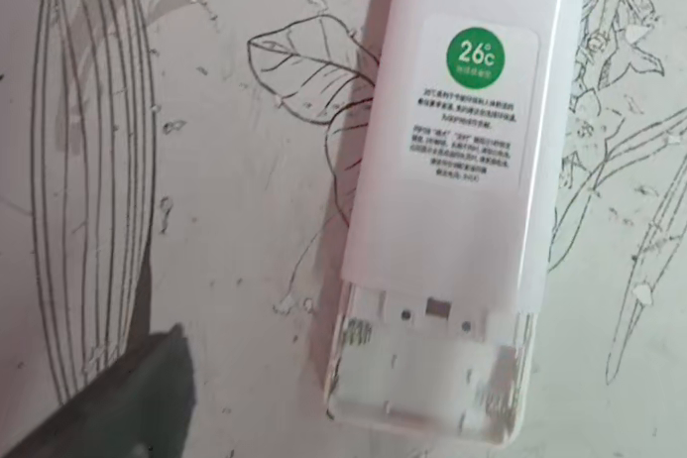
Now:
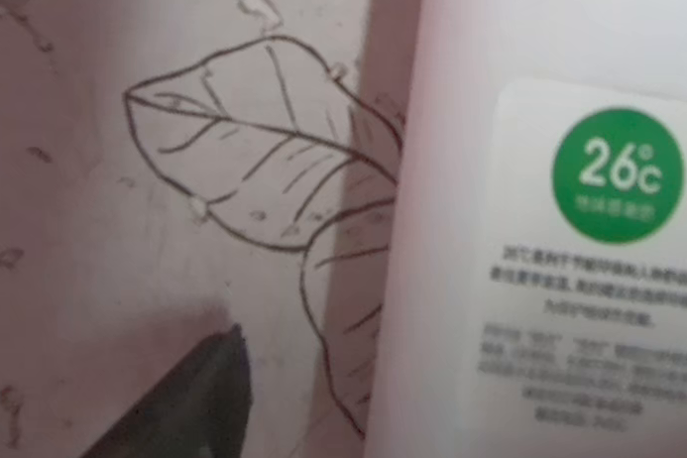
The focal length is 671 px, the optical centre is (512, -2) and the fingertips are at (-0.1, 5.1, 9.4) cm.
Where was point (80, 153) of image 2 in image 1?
[222, 70]
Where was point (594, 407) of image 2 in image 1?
[463, 169]
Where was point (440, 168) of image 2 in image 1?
[396, 54]
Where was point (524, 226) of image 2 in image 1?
[433, 79]
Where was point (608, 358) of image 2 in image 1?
[470, 143]
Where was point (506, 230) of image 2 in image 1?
[425, 81]
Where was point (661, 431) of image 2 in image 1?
[495, 181]
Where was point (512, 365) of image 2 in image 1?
[426, 147]
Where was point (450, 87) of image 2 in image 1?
[403, 19]
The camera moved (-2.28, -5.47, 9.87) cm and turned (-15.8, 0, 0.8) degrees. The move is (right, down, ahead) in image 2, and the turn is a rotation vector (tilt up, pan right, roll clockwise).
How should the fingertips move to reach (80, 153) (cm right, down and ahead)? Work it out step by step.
Same point in image 1: (222, 70)
Lens distortion: small
Corrected for the turn = (222, 70) rotated by (15.8, 0, -0.8) degrees = (219, -112)
Shift in y = -112 - 153 = -265 px
Pixels from centre = -112 - (-2) = -110 px
Depth = (focal length × move down - pixels from centre × move ahead) / shift = (671 × (-5.47) - (-110) × 9.87) / (-265) = (-3670.37 - (-1085.7)) / (-265) = -2584.67 / (-265) = 9.8 cm
Right of the camera ≈ -6.3 cm
Down from the camera ≈ 2.1 cm
Offset = (right, down, depth) - fingertips = (-6.3, 2.1, 9.8) - (-0.1, 5.1, 9.4) = (-6.2, -3.0, 0.4) cm
Between the fingers? no
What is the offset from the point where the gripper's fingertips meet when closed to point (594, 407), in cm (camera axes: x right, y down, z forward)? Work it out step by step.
Same point in image 1: (463, 169)
Lens distortion: small
Corrected for the turn = (463, 169) rotated by (15.8, 0, -0.8) degrees = (466, -19)
Shift in y = -19 - 407 = -426 px
Pixels from centre = -19 - (-2) = -17 px
Depth = (focal length × move down - pixels from centre × move ahead) / shift = (671 × (-5.47) - (-17) × 9.87) / (-426) = (-3670.37 - (-167.79)) / (-426) = -3502.58 / (-426) = 8.2 cm
Right of the camera ≈ 1.0 cm
Down from the camera ≈ 4.7 cm
Offset = (right, down, depth) - fingertips = (1.0, 4.7, 8.2) - (-0.1, 5.1, 9.4) = (1.1, -0.4, -1.2) cm
Between the fingers? yes
